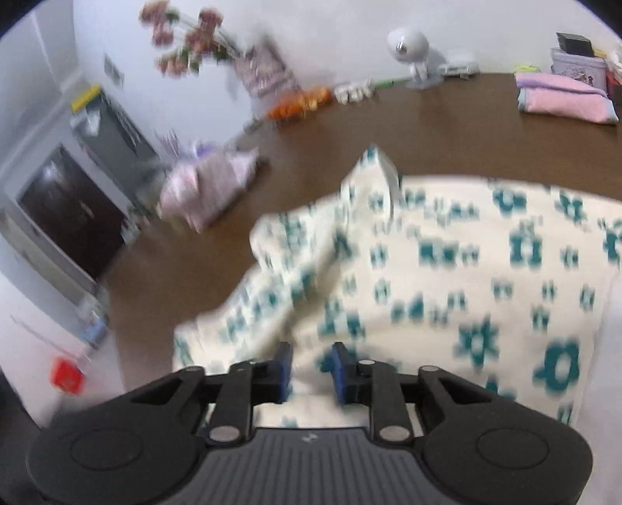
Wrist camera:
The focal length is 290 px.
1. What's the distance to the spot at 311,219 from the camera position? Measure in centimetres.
About 28.0 cm.
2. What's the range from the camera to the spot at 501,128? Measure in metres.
Close to 0.253 m.
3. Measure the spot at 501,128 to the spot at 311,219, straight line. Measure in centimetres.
25.9 cm or so.
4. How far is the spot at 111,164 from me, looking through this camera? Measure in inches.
That's 90.9 in.
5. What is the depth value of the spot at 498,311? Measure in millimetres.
Depth: 144 mm.
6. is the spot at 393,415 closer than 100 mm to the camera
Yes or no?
yes
